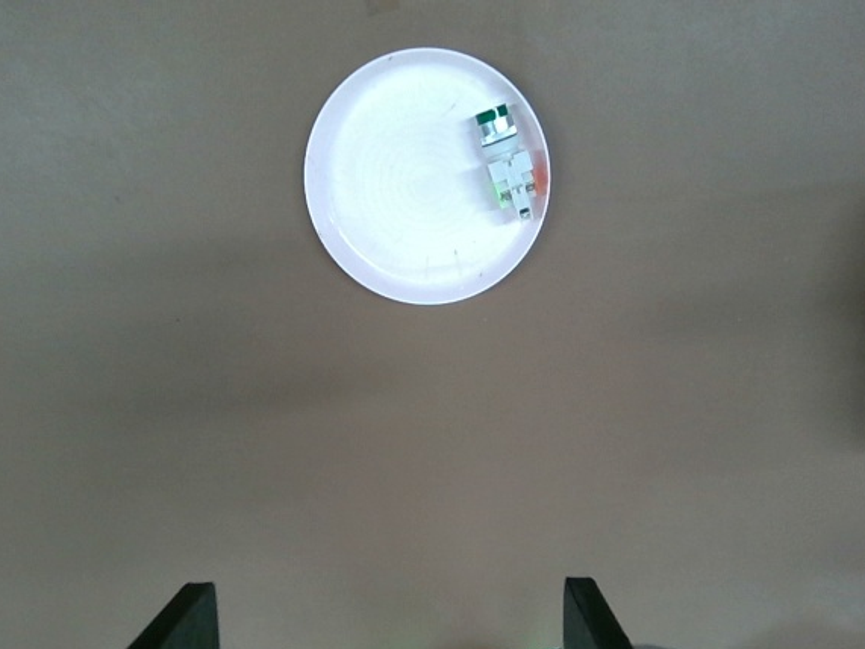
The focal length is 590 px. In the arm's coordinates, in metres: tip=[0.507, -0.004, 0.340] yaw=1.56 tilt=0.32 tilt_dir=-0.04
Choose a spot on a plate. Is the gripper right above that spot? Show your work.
Plate: at (408, 216)
Where the gripper would land: (420, 277)
Offset right in the picture ≈ -0.009 m
Offset up in the picture ≈ 0.049 m
Picture right, in the arm's axes = (cos(yaw), sin(yaw)) = (cos(1.56), sin(1.56)) = (0.011, 1.000)
Picture up, in the arm's axes = (-sin(yaw), cos(yaw)) = (-1.000, 0.011)
Move = offset right × picture right + offset up × picture up = -0.009 × (0.011, 1.000) + 0.049 × (-1.000, 0.011) = (-0.049, -0.008) m
Target = tip + move = (0.507, -0.004) + (-0.049, -0.008) = (0.458, -0.012) m
Length of the move = √((-0.049)² + (-0.008)²) = 0.050 m
Lined up (within 0.02 m)? 0.050 ≥ 0.02, so no
